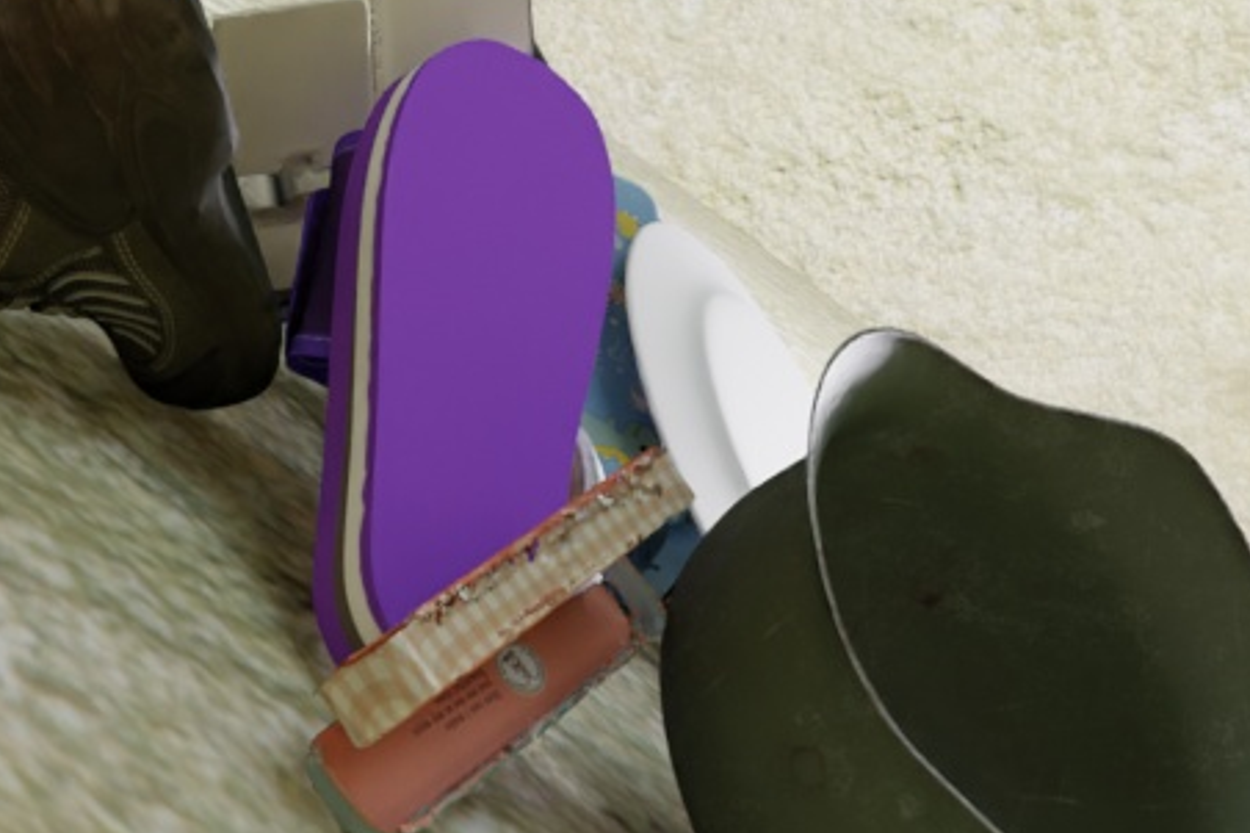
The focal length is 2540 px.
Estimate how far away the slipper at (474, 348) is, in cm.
87.2
